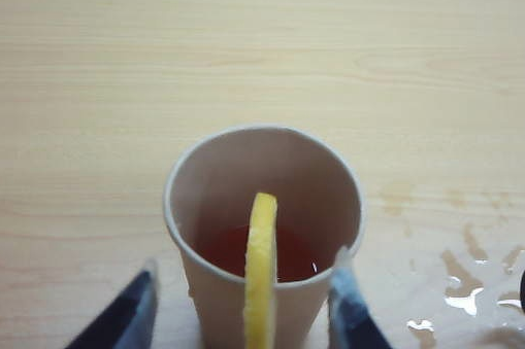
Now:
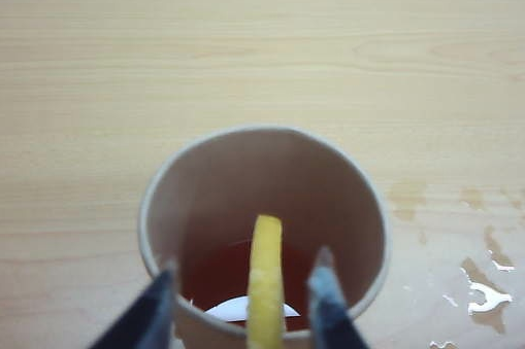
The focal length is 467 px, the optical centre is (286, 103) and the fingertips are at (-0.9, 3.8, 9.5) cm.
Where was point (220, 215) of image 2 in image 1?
[228, 201]
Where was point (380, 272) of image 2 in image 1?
[354, 243]
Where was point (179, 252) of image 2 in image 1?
[195, 231]
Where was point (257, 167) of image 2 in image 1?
[261, 161]
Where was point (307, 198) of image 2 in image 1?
[303, 188]
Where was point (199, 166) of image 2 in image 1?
[212, 158]
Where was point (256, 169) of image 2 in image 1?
[260, 163]
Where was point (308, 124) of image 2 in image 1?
[310, 127]
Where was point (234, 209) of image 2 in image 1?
[240, 197]
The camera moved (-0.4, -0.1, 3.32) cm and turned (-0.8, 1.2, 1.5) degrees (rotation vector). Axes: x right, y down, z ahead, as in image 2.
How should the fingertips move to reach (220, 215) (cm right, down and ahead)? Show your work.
Match in image 1: (228, 201)
Lens distortion: small
Corrected for the turn = (228, 201) rotated by (0.8, -1.2, -1.5) degrees = (221, 196)
Parallax in y = 196 - 215 = -19 px
Pixels from centre = 196 - 103 = 93 px
Depth = (focal length * move down - pixels from centre * move ahead) / parallax = (467 * (-0.1) - 93 * 3.32) / (-19) = (-46.7 - 308.76) / (-19) = -355.46 / (-19) = 18.7 cm
Right of the camera = (x - centre x) * depth / focal length = (220 - 286) * 18.7 / 467 = -2.6 cm
Down from the camera = (y - centre y) * depth / focal length = (215 - 103) * 18.7 / 467 = 4.5 cm
From the fingertips = (right, down, depth) - fingertips = (-2.6, 4.5, 18.7) - (-0.9, 3.8, 9.5) = (-1.7, 0.7, 9.2) cm
Between the fingers? no
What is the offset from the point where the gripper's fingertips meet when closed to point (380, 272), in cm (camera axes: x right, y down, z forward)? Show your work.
Match in image 1: (354, 243)
Lens distortion: small
Corrected for the turn = (354, 243) rotated by (0.8, -1.2, -1.5) degrees = (347, 234)
Parallax in y = 234 - 272 = -38 px
Pixels from centre = 234 - 103 = 131 px
Depth = (focal length * move down - pixels from centre * move ahead) / parallax = (467 * (-0.1) - 131 * 3.32) / (-38) = (-46.7 - 434.92) / (-38) = -481.62 / (-38) = 12.7 cm
Right of the camera = (x - centre x) * depth / focal length = (380 - 286) * 12.7 / 467 = 2.6 cm
Down from the camera = (y - centre y) * depth / focal length = (272 - 103) * 12.7 / 467 = 4.6 cm
From the fingertips = (right, down, depth) - fingertips = (2.6, 4.6, 12.7) - (-0.9, 3.8, 9.5) = (3.5, 0.8, 3.2) cm
Between the fingers? no
